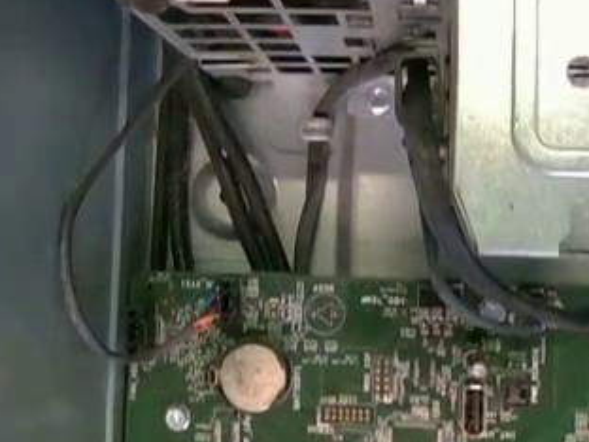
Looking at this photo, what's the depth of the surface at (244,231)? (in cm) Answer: The camera is separated from the surface at (244,231) by 24.0 cm.
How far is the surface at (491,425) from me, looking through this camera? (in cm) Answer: The distance from the camera to the surface at (491,425) is 21.8 cm.
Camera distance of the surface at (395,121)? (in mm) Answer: The surface at (395,121) appears at a camera distance of 239 mm.
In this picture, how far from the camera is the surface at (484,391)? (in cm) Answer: The camera is separated from the surface at (484,391) by 21.8 cm.
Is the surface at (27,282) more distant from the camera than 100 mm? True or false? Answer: true
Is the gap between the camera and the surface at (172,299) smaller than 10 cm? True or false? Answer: false
